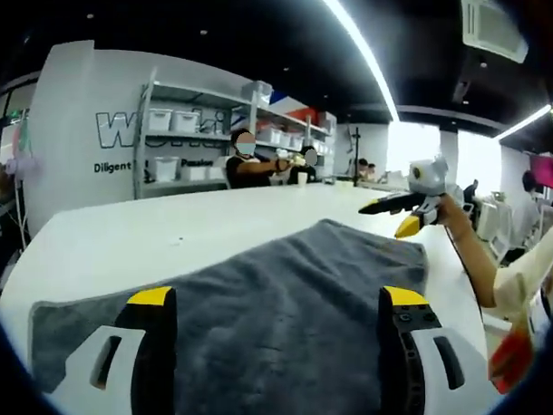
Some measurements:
the surface at (212,126) camera range ... 2.77 m
closest to lens, the surface at (209,243) or the surface at (180,354) ... the surface at (180,354)
estimated 3D distance, the surface at (179,98) to the surface at (375,251) ... 2.73 m
camera-nearest of the surface at (375,251) and the surface at (179,98) ... the surface at (375,251)
viewer distance to the surface at (247,136) ... 1.90 m
Distance (the surface at (212,126), the surface at (180,354)) ... 3.16 m
the surface at (171,140) camera distance ... 2.30 m
